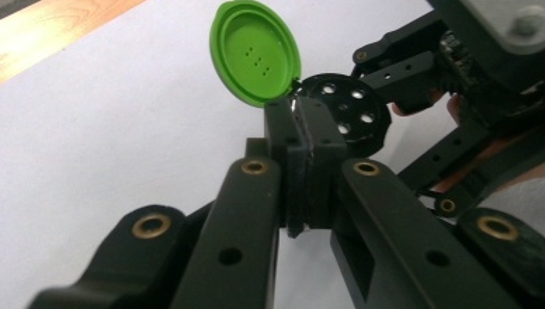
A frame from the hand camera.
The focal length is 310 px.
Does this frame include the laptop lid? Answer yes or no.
no
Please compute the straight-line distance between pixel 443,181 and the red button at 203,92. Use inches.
I can't see the red button here.
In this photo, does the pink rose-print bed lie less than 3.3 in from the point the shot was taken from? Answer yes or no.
There isn't a pink rose-print bed in this view.
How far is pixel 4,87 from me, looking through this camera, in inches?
Somewhere near 9.0 in.
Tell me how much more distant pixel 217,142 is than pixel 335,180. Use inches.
5.5 in behind.
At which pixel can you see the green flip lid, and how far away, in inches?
256,51, 4.7 in
